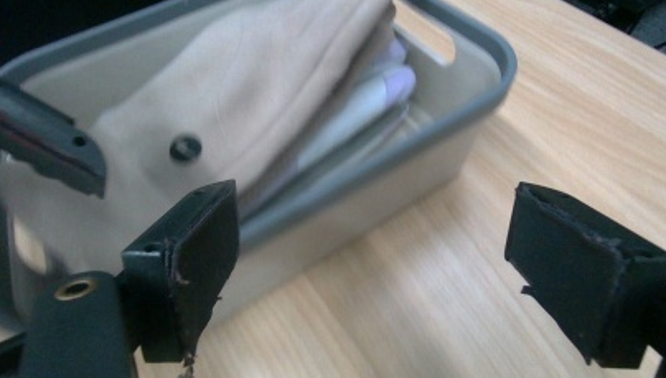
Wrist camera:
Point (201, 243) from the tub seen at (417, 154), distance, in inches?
4.7
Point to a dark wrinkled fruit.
dark wrinkled fruit not visible
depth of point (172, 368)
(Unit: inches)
7.9
